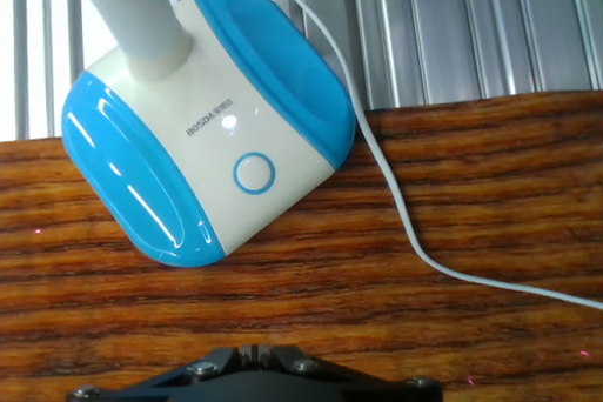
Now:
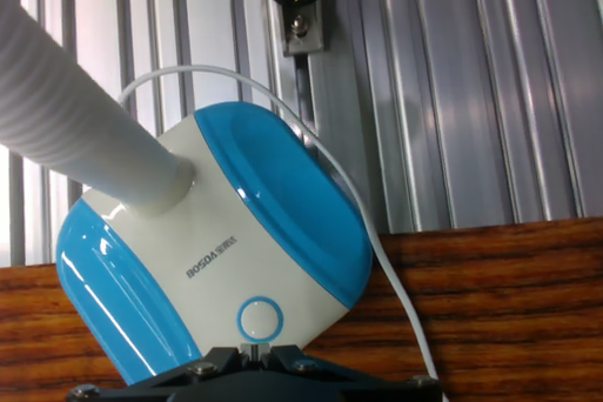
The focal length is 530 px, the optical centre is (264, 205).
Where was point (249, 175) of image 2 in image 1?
[242, 44]
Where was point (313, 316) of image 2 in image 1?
[302, 171]
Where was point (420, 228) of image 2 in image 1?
[398, 104]
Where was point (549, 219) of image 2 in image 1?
[513, 93]
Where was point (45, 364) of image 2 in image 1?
[48, 229]
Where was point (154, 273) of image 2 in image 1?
[155, 131]
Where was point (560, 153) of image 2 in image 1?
[523, 38]
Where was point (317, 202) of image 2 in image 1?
[306, 72]
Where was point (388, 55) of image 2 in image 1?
out of view
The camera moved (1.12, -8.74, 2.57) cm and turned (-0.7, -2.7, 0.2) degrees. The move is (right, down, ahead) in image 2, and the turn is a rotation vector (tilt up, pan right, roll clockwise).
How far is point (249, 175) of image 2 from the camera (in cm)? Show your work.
Match in image 1: (242, 44)
Lens distortion: small
With the camera's turn undone = (242, 44) rotated by (0.7, 2.7, -0.2) degrees = (266, 37)
Parallax in y = 37 − 175 = -138 px
Pixels from centre = 37 − 205 = -168 px
Depth = (focal length × move down − pixels from centre × move ahead) / parallax = (530 × (-8.74) − (-168) × 2.57) / (-138) = (-4632.2 − (-431.76)) / (-138) = -4200.44 / (-138) = 30.4 cm
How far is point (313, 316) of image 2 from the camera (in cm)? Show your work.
Match in image 1: (302, 171)
Lens distortion: small
With the camera's turn undone = (302, 171) rotated by (0.7, 2.7, -0.2) degrees = (327, 164)
Parallax in y = 164 − 316 = -152 px
Pixels from centre = 164 − 205 = -41 px
Depth = (focal length × move down − pixels from centre × move ahead) / parallax = (530 × (-8.74) − (-41) × 2.57) / (-152) = (-4632.2 − (-105.37)) / (-152) = -4526.83 / (-152) = 29.8 cm
